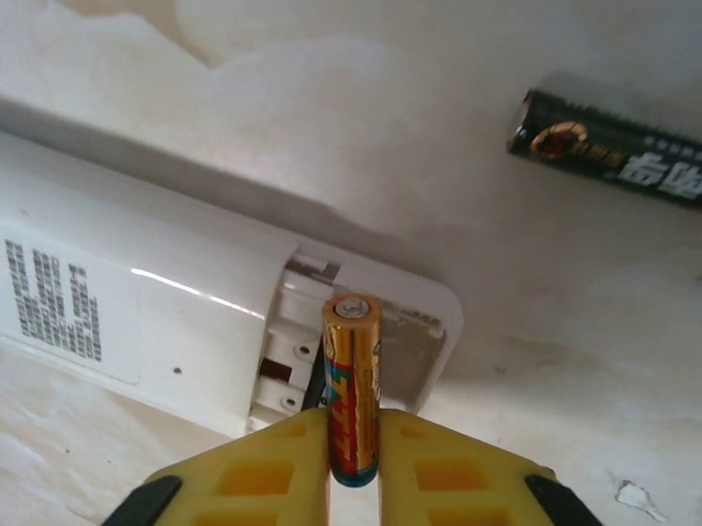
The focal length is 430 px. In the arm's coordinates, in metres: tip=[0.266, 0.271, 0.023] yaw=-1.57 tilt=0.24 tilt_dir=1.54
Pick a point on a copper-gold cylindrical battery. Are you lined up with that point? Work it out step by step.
Copper-gold cylindrical battery: pixel (351, 384)
Spot straight below the gripper: (354, 430)
Gap right in the image ≈ 0.002 m
Gap up in the image ≈ 0.022 m
Image right, in the arm's axes = (cos(yaw), sin(yaw)) = (cos(-1.57), sin(-1.57)) = (0.001, -1.000)
Image up, in the arm's axes = (-sin(yaw), cos(yaw)) = (1.000, 0.001)
Move = gap right * image right + gap up * image up = 0.002 * (0.001, -1.000) + 0.022 * (1.000, 0.001) = (0.022, -0.002) m
New position = tip + move = (0.266, 0.271) + (0.022, -0.002) = (0.288, 0.269) m
Length of the move = sqrt(0.022^2 + (-0.002)^2) = 0.022 m
Lined up (within 0.02 m)? 0.022 >= 0.02, so no
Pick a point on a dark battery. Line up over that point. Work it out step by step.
Dark battery: pixel (614, 148)
Spot straight below the gripper: (354, 430)
Gap right in the image ≈ 0.038 m
Gap up in the image ≈ 0.061 m
Image right, in the arm's axes = (cos(yaw), sin(yaw)) = (cos(-1.57), sin(-1.57)) = (0.001, -1.000)
Image up, in the arm's axes = (-sin(yaw), cos(yaw)) = (1.000, 0.001)
Move = gap right * image right + gap up * image up = 0.038 * (0.001, -1.000) + 0.061 * (1.000, 0.001) = (0.061, -0.038) m
New position = tip + move = (0.266, 0.271) + (0.061, -0.038) = (0.327, 0.233) m
Length of the move = sqrt(0.061^2 + (-0.038)^2) = 0.072 m
Lined up before moving (within 0.02 m)? 0.072 >= 0.02, so no
